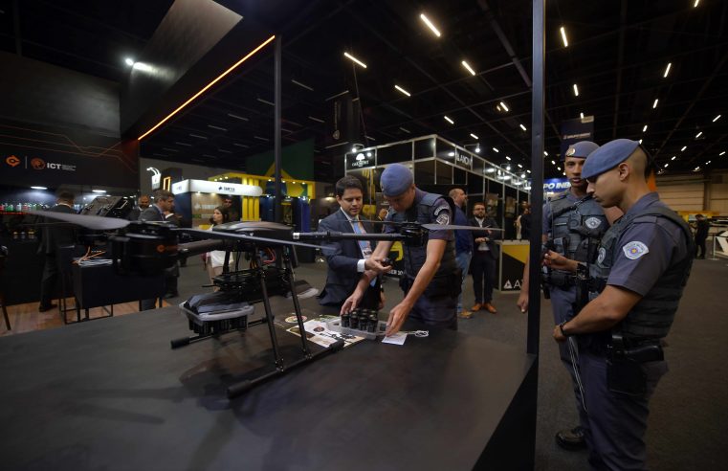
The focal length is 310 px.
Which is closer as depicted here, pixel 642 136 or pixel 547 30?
pixel 547 30

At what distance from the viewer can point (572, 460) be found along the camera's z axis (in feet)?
5.41

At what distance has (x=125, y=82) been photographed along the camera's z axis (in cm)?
675

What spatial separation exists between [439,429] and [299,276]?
6641mm

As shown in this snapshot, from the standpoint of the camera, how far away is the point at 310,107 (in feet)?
33.6

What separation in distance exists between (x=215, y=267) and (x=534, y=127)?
3.57 meters

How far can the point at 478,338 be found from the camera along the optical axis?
1.21m

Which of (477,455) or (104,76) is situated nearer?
(477,455)

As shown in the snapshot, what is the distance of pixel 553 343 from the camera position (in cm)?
318

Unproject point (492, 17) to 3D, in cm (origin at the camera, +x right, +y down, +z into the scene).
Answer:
(229, -390, 554)

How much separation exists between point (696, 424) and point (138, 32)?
30.1ft

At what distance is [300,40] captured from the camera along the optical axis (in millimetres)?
5672

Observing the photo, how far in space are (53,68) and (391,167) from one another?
27.1 ft

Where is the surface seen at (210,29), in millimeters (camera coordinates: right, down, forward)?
(-1609, -2167, 3252)

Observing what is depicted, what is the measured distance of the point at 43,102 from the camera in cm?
598

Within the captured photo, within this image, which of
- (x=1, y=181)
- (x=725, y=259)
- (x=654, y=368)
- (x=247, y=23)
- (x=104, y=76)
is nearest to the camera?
(x=654, y=368)

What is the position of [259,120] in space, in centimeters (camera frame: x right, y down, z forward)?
(-385, -425, 1141)

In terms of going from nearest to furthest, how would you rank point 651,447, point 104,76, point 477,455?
point 477,455, point 651,447, point 104,76

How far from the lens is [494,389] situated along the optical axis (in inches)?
34.1

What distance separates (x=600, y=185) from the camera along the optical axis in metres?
1.21

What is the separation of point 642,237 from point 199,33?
4447mm

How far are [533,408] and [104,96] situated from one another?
9317 mm

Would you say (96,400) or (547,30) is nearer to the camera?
(96,400)
